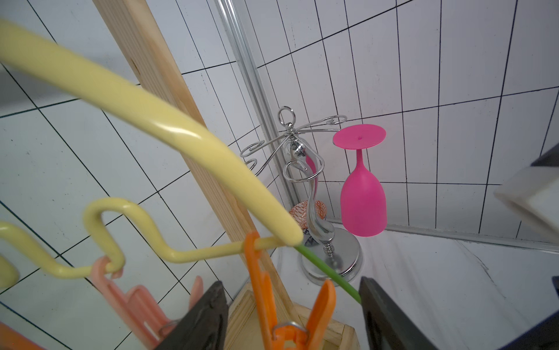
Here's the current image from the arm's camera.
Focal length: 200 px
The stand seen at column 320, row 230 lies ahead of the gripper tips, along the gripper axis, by 26 centimetres.
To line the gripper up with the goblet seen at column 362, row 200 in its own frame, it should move 12 centimetres to the right and 9 centimetres down.
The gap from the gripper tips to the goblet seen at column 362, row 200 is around 26 centimetres.
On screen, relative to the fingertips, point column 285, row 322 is lower.
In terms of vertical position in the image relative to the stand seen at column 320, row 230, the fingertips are further down.
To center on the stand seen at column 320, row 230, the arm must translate right.
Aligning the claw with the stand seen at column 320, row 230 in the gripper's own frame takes 7 centimetres to the right and 19 centimetres down.
